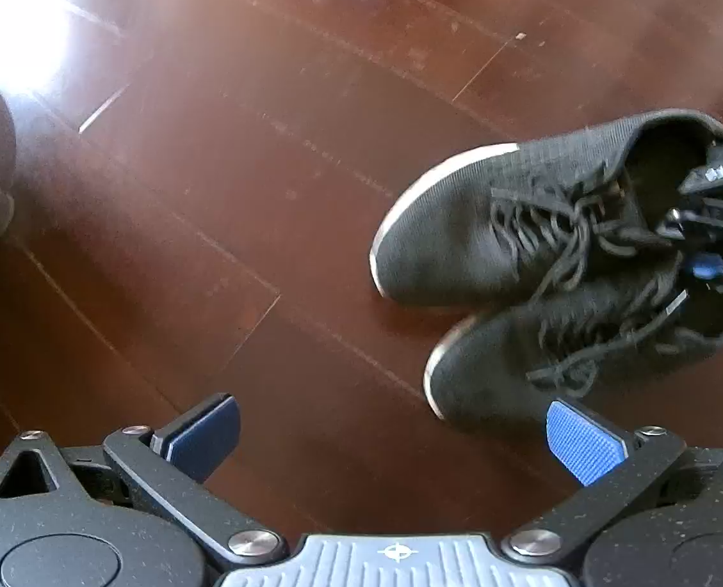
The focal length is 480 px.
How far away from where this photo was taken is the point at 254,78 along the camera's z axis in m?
0.40

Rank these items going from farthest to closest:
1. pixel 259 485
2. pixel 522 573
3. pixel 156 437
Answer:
pixel 259 485, pixel 156 437, pixel 522 573

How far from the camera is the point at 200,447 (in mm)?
111

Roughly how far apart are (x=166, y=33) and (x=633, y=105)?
19.19 inches

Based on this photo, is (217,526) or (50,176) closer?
(217,526)

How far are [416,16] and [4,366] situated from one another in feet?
1.66

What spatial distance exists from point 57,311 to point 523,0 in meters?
0.56

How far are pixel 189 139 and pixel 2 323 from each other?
237mm

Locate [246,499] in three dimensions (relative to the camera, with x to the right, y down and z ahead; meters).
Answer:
(-0.081, 0.141, 0.302)

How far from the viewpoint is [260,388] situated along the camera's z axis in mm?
323

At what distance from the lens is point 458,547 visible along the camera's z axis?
6.0 cm

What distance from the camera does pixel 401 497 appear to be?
300mm

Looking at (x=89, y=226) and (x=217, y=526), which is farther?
(x=89, y=226)

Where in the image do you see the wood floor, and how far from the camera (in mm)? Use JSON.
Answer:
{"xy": [269, 86], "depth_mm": 394}

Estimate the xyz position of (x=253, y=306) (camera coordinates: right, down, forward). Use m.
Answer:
(-0.078, 0.009, 0.339)

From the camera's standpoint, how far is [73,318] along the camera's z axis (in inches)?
13.33

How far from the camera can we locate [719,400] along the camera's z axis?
318 mm

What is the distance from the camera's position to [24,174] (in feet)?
1.24
